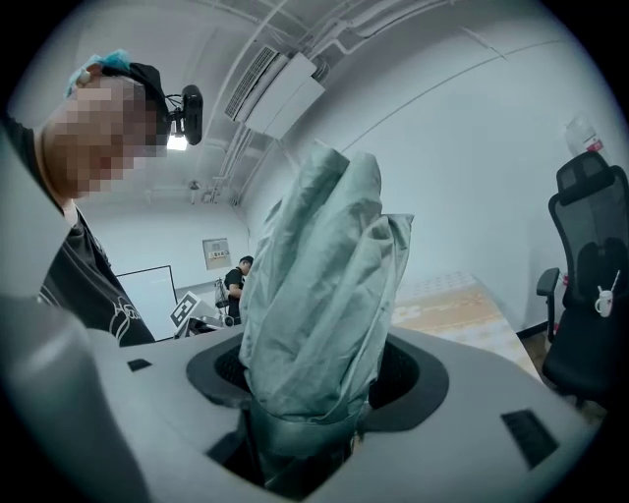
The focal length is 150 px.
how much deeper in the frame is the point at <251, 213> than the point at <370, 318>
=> 262.6 cm
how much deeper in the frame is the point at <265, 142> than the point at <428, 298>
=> 137.2 cm
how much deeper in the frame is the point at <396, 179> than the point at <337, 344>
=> 99.5 cm
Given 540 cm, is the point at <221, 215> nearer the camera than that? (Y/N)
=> Y
